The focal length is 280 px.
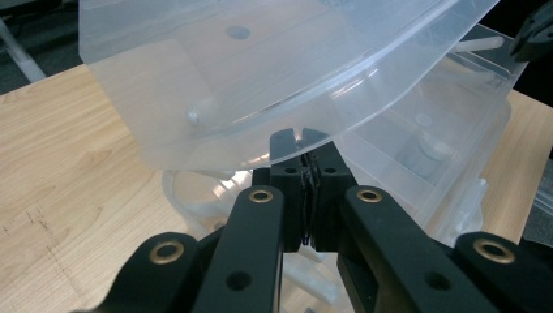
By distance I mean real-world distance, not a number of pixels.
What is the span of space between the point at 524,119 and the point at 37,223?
65.8cm

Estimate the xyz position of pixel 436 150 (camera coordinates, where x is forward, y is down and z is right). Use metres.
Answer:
(0.380, -0.008, 0.215)

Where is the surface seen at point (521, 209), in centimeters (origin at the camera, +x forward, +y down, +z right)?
(33.7, 6.3, 29.4)

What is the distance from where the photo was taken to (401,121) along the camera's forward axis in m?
0.405

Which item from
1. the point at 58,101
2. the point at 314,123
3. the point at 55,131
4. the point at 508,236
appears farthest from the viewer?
the point at 58,101

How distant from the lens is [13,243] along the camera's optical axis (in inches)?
10.51

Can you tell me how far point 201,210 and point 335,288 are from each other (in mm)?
156

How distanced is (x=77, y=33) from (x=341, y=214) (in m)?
1.994

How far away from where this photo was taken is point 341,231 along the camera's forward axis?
0.086 m

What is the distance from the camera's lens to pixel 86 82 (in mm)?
406

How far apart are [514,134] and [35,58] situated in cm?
191.0

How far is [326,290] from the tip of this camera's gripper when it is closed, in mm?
194

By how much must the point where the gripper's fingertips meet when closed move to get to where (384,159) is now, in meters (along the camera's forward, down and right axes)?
(0.247, -0.004, 0.128)

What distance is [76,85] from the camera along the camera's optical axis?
0.400m

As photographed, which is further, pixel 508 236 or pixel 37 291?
pixel 508 236

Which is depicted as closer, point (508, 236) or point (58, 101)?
point (508, 236)

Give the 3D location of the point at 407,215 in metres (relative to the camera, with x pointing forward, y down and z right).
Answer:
(0.069, 0.015, 0.032)

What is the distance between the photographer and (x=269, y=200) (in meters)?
0.078

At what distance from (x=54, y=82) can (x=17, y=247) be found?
244 millimetres

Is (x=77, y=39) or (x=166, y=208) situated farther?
(x=77, y=39)

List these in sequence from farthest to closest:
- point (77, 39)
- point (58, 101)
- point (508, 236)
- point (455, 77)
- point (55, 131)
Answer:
point (77, 39)
point (455, 77)
point (58, 101)
point (55, 131)
point (508, 236)

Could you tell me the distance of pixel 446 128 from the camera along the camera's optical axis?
0.406 m

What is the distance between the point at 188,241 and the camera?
0.207ft

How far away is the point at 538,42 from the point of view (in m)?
0.182

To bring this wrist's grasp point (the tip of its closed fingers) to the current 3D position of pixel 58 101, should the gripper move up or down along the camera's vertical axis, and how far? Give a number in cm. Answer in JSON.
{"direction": "up", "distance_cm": 8.3}

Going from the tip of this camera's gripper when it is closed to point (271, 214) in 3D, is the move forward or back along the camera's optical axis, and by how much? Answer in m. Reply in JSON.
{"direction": "back", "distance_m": 0.042}

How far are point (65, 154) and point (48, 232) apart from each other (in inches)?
3.86
